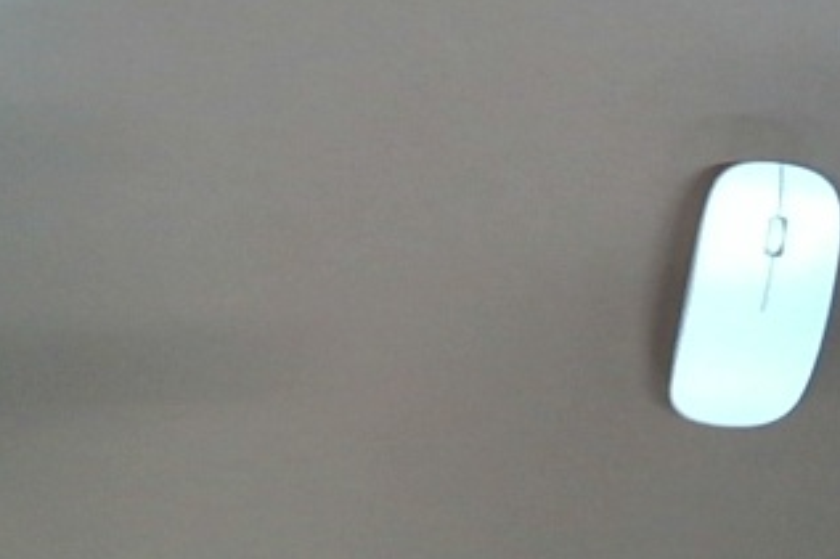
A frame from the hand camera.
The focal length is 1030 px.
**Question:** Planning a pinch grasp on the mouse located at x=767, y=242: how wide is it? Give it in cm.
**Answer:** 5.7

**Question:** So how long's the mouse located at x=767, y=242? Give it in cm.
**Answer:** 11.0

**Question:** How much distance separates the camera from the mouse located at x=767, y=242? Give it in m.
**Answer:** 0.399

